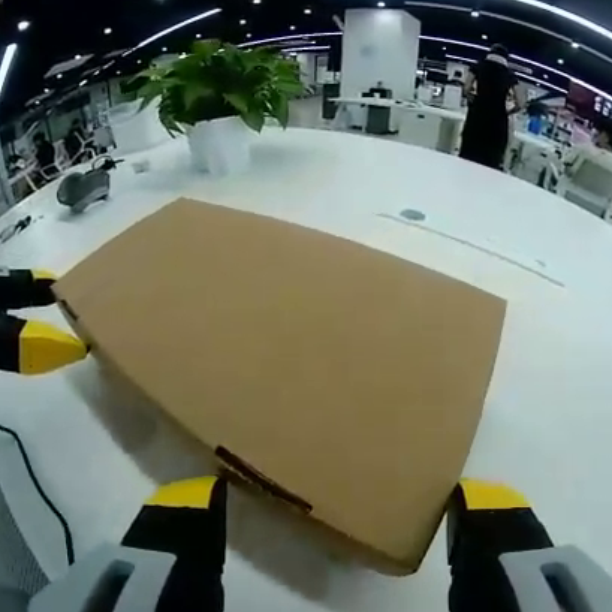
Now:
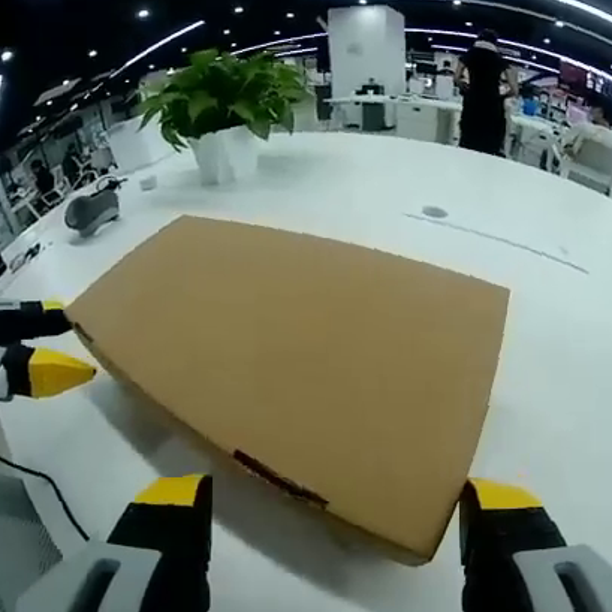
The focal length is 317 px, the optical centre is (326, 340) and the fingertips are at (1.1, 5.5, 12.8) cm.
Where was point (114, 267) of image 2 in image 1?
[108, 242]
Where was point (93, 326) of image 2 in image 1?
[80, 305]
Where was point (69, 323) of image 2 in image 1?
[55, 299]
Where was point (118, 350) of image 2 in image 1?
[104, 332]
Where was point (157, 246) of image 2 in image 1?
[154, 226]
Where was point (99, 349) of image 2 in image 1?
[84, 328]
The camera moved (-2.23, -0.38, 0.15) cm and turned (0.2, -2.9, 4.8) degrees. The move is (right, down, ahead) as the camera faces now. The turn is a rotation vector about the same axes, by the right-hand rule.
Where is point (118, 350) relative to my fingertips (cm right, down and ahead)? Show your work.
In image 1: (104, 332)
Lens distortion: too large to triangulate
Depth by eye ≈ 15.0 cm
Right of the camera ≈ -11.7 cm
Down from the camera ≈ 0.6 cm
Offset = (right, down, depth) - fingertips = (-11.7, 0.6, 15.0) - (1.1, 5.5, 12.8) = (-12.8, -4.9, 2.2) cm
Would closing now pinch that exact spot? no
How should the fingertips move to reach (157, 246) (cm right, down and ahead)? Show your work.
In image 1: (154, 226)
Lens distortion: too large to triangulate
Depth by eye ≈ 22.1 cm
Right of the camera ≈ -13.6 cm
Down from the camera ≈ -7.6 cm
Offset = (right, down, depth) - fingertips = (-13.6, -7.6, 22.1) - (1.1, 5.5, 12.8) = (-14.7, -13.1, 9.3) cm
Would closing now pinch that exact spot? no
